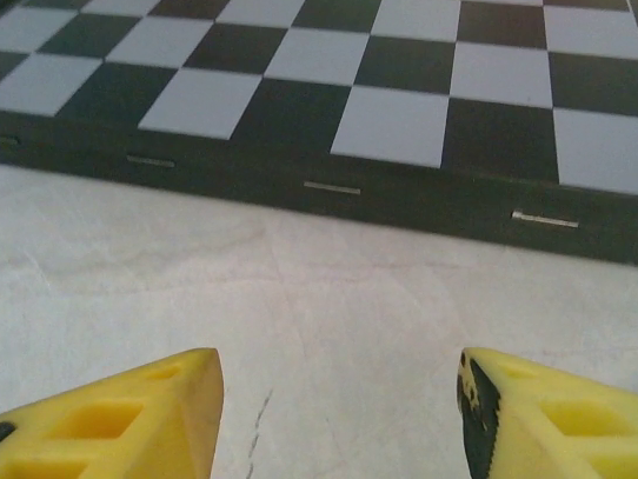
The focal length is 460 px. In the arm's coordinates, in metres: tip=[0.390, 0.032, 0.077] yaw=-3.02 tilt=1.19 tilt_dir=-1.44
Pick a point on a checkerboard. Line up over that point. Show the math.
Checkerboard: pixel (327, 67)
Spot straight below the gripper: (346, 454)
Offset right in the picture ≈ -0.005 m
Offset up in the picture ≈ 0.143 m
Picture right, in the arm's axes = (cos(yaw), sin(yaw)) = (cos(-3.02), sin(-3.02)) = (-0.993, -0.121)
Picture up, in the arm's axes = (-sin(yaw), cos(yaw)) = (0.121, -0.993)
Move = offset right · picture right + offset up · picture up = -0.005 · (-0.993, -0.121) + 0.143 · (0.121, -0.993) = (0.022, -0.141) m
Target = tip + move = (0.390, 0.032) + (0.022, -0.141) = (0.412, -0.109) m
Length of the move = √(0.022² + (-0.141)²) = 0.143 m
Lined up already (within 0.02 m)? 0.143 ≥ 0.02, so no
